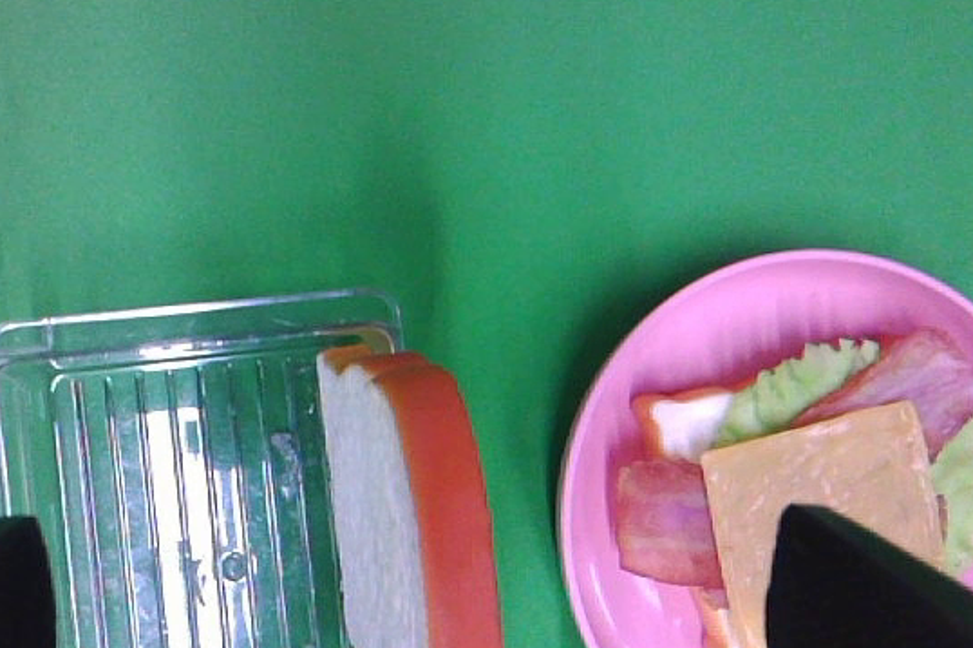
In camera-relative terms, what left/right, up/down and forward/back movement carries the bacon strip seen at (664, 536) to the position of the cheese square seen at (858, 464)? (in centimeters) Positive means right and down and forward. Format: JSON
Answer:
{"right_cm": 7.2, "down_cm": -2.7, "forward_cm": 0.3}
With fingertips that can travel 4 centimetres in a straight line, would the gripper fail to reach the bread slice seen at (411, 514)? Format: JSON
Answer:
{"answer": true}
